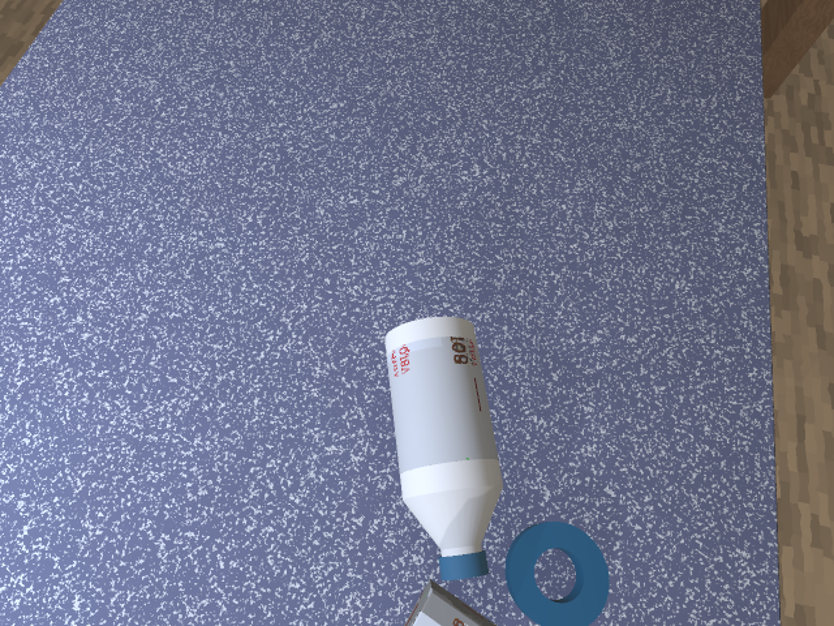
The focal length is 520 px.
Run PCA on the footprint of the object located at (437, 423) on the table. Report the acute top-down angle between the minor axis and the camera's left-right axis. 6°
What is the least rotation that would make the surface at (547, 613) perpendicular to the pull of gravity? 0°
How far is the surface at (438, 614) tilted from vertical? 90°
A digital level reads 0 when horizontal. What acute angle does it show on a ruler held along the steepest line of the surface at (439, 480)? 16°
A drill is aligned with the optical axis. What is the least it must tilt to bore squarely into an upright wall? 67°
